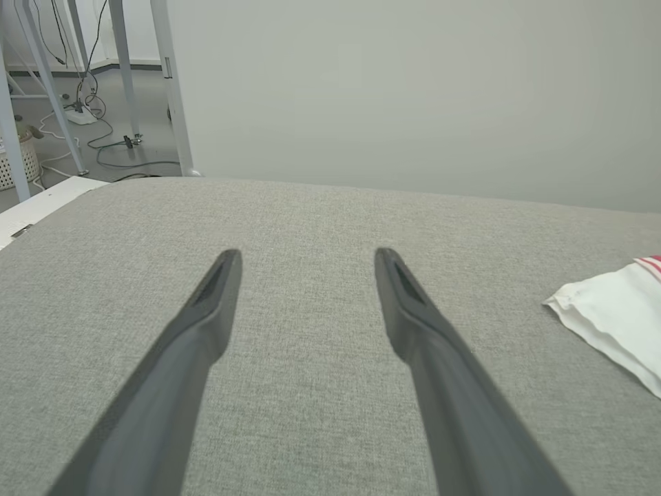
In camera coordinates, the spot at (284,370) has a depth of 0.197 metres.
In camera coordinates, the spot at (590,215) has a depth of 0.394 metres.
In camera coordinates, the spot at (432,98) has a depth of 0.551 metres.
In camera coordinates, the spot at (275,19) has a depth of 0.495 metres.
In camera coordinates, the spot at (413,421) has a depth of 0.182 metres.
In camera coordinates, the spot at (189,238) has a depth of 0.289 metres.
